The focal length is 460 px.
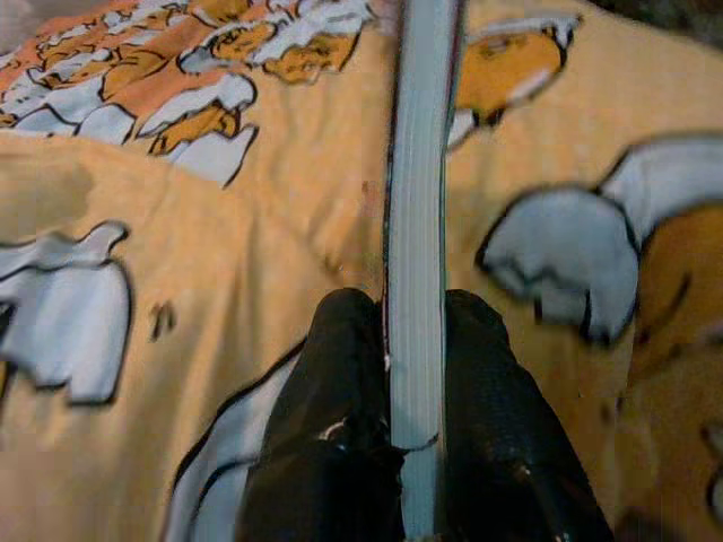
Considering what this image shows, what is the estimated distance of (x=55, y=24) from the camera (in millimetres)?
1122

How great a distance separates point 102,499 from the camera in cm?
24.2

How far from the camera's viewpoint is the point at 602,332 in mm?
280

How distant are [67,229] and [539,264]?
33.7cm

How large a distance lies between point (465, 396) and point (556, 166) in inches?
10.87

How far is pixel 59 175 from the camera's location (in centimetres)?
40.6

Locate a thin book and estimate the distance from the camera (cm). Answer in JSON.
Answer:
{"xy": [416, 226], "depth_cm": 7.2}

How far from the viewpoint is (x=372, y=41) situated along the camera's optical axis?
19.89 inches

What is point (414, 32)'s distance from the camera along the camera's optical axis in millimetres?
74

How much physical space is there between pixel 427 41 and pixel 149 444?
255mm

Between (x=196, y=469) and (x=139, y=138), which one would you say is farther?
(x=139, y=138)

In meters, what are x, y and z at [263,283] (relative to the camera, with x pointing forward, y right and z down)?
(0.283, -0.059, 0.011)

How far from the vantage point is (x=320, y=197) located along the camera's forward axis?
1.083 feet

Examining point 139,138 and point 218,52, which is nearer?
point 139,138

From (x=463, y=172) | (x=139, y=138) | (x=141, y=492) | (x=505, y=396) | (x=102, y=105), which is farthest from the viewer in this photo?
(x=102, y=105)

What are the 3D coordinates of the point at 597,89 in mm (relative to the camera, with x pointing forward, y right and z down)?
(337, 176, -131)

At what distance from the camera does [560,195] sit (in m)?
0.290

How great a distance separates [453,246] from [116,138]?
1.332 feet
